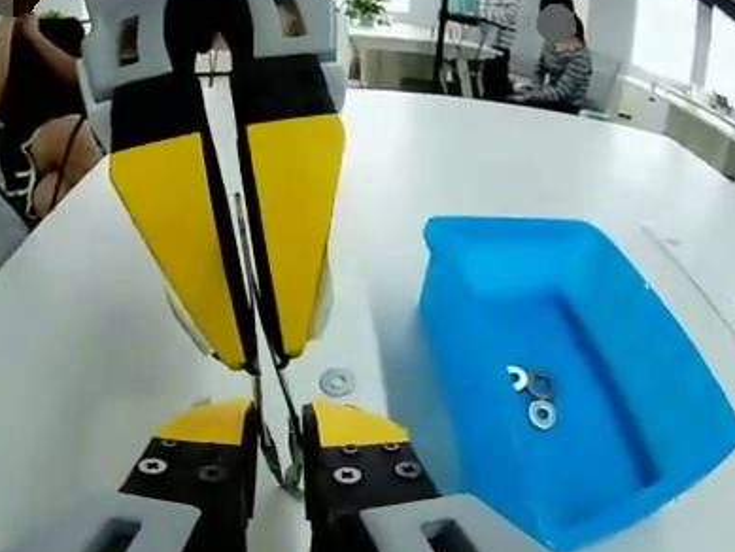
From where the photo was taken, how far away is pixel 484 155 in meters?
0.442

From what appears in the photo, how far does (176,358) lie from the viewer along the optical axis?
17.5cm

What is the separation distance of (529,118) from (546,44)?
1607 millimetres

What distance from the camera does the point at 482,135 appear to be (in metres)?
0.508

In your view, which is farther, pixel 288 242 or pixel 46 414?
pixel 46 414

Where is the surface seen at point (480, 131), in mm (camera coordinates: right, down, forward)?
(166, -194, 518)

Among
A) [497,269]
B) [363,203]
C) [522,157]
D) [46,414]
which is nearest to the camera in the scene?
[46,414]

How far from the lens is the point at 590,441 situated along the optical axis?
0.161m

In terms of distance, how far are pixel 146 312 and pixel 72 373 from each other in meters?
0.055

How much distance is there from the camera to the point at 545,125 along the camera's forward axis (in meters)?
0.610

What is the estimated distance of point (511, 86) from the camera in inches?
81.56

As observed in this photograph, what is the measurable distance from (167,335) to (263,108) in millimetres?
149

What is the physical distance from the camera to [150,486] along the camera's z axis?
6.1 centimetres

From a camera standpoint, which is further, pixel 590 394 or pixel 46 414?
pixel 590 394

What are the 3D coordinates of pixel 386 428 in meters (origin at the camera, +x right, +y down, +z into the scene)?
(0.006, 0.040, 0.099)

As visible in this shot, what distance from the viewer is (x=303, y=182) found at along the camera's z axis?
75 mm

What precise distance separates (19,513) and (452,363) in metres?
0.196

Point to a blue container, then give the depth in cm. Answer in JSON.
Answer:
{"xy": [490, 256], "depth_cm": 21.9}
